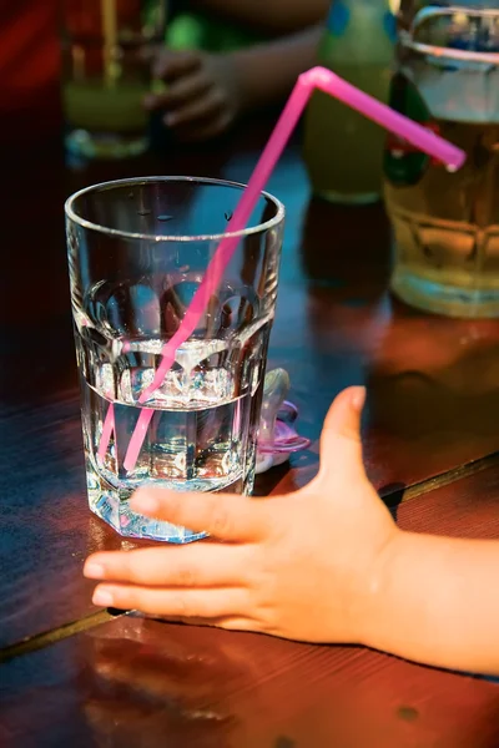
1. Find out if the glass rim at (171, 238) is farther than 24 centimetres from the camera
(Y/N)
Y.
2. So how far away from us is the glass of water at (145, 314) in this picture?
61 centimetres, roughly.
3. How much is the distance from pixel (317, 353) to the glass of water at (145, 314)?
Just about 16 centimetres.
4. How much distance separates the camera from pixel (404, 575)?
It's 53 centimetres away.
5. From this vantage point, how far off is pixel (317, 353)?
Its depth is about 75 centimetres.
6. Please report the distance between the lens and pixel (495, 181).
The depth is 80 centimetres.
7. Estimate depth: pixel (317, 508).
Its depth is about 54 centimetres.
